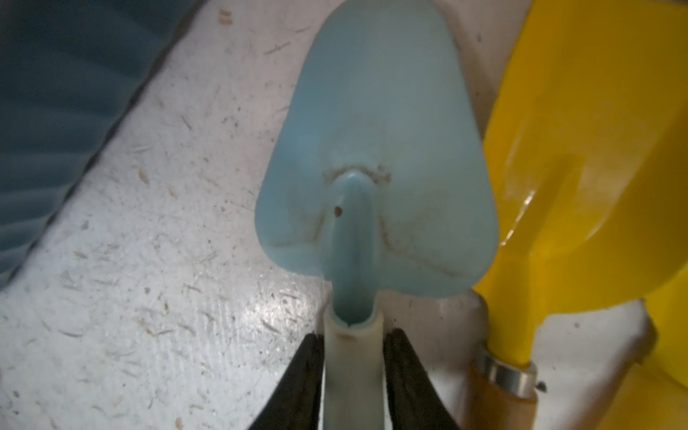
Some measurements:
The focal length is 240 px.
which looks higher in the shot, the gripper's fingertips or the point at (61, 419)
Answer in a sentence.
In the shot, the gripper's fingertips appear higher than the point at (61, 419).
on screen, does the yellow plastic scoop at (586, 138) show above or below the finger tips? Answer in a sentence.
In the frame, the yellow plastic scoop at (586, 138) is above the finger tips.
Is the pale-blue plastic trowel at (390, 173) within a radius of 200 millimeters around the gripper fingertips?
yes
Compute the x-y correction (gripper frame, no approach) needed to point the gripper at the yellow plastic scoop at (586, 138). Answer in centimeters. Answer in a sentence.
The alignment correction needed for the yellow plastic scoop at (586, 138) in the gripper frame is 7.0 centimeters to the right and 7.4 centimeters up.
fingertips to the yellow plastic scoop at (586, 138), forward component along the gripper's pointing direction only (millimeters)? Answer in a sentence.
Counting only the direction the gripper points, the yellow plastic scoop at (586, 138) is ahead of the jaw tips by 11 millimeters.
